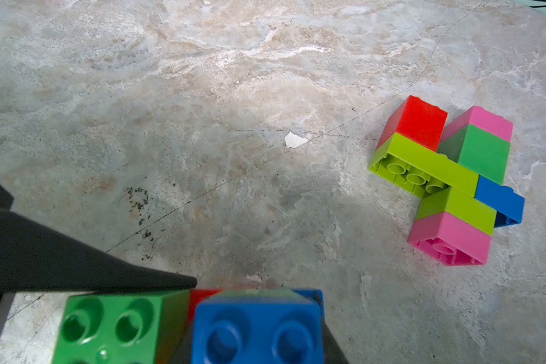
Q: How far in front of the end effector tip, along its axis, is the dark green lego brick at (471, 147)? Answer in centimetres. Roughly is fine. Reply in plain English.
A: Along the tool axis, the dark green lego brick at (471, 147) sits beyond the tool tip by 11 cm.
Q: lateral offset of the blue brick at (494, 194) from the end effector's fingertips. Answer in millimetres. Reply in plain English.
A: Measured left/right from the fingertips, the blue brick at (494, 194) sits 176 mm right.
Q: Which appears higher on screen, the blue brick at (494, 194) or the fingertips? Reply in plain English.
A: In the photo, the blue brick at (494, 194) appears higher than the fingertips.
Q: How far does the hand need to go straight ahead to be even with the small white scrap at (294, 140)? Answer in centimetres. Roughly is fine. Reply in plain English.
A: The approach depth from the fingertips to the small white scrap at (294, 140) is about 14 cm.
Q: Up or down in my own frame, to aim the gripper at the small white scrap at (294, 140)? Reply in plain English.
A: In gripper coordinates, pointing straight at the small white scrap at (294, 140) requires the gripper to move up.
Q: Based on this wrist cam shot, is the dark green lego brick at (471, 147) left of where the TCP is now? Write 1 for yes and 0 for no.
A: 0
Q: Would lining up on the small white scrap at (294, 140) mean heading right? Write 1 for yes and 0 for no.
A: 1
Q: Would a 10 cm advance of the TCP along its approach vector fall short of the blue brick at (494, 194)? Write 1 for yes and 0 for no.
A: 0
